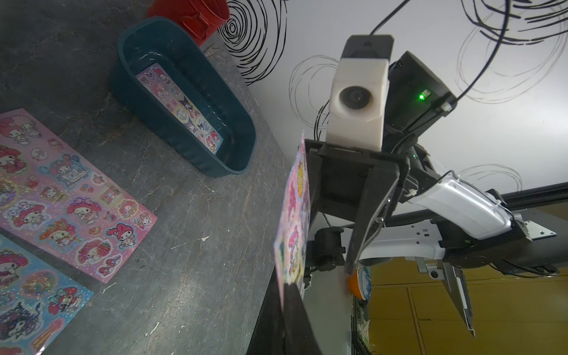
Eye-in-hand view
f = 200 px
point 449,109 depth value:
206 millimeters
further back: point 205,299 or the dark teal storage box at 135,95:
point 205,299
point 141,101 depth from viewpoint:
262 millimeters
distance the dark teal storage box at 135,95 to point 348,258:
305 millimeters
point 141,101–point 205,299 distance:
284 millimeters
